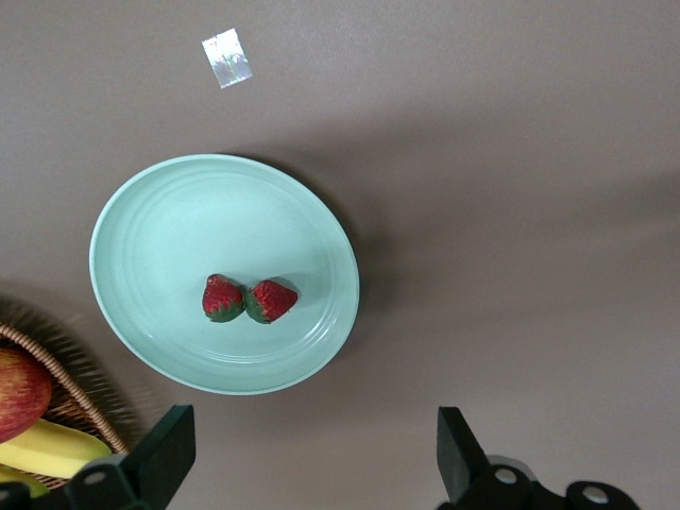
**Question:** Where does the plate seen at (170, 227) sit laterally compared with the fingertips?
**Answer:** left 0.120 m

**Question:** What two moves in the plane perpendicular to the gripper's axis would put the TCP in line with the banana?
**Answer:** left 0.239 m, down 0.115 m

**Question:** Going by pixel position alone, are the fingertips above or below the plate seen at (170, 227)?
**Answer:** below

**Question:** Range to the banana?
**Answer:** 0.344 m

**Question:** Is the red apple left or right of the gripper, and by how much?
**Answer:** left 0.237 m

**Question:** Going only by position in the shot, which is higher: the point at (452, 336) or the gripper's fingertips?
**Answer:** the point at (452, 336)

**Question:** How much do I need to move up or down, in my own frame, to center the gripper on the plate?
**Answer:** up 0.073 m

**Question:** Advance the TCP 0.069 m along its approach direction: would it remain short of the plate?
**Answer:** yes

